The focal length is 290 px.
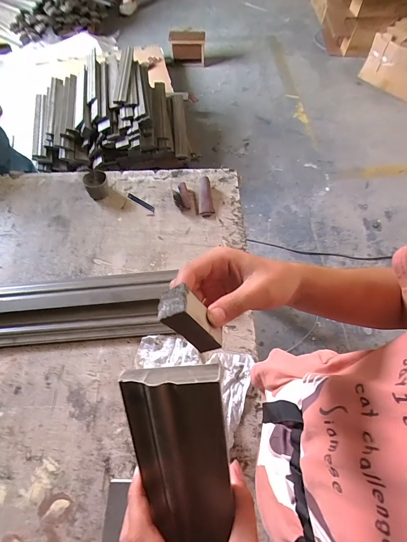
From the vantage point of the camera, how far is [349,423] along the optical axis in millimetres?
286

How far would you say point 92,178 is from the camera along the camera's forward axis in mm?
840

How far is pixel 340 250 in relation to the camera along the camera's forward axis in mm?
1781

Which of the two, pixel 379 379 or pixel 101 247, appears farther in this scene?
pixel 101 247

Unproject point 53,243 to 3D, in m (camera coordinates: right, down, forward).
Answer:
(-0.408, -0.074, 0.782)

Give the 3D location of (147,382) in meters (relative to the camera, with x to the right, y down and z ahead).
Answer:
(-0.039, 0.079, 0.203)

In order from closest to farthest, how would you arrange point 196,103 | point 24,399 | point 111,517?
1. point 111,517
2. point 24,399
3. point 196,103

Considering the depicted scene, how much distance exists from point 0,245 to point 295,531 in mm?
899

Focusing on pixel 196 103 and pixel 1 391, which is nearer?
pixel 1 391

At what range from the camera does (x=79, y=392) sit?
0.607 meters

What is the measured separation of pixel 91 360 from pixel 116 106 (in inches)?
66.62

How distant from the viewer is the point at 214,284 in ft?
0.981

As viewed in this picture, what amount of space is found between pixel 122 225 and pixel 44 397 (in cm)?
45.6

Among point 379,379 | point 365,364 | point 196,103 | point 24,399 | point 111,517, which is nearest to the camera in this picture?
point 379,379

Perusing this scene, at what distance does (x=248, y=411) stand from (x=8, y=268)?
685 mm

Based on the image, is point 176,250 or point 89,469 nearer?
point 89,469

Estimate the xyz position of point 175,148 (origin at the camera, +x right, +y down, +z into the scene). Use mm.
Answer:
(-187, -808, 1892)

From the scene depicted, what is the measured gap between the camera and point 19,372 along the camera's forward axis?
62.9cm

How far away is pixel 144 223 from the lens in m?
0.808

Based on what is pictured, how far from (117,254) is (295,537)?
2.161 ft

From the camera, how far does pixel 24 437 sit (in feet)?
1.876

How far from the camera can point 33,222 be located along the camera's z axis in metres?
0.820

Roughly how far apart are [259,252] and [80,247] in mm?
1234
